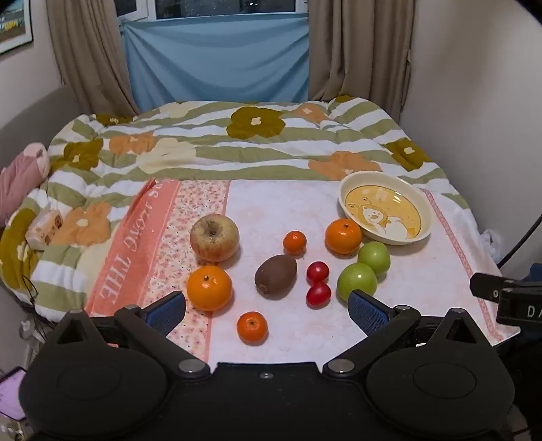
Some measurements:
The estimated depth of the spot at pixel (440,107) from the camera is 97.3cm.
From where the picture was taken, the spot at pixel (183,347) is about 29.5cm away.
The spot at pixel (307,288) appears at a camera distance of 35.7cm.
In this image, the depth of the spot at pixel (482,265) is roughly 34.7cm.
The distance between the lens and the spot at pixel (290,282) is 34.2cm.
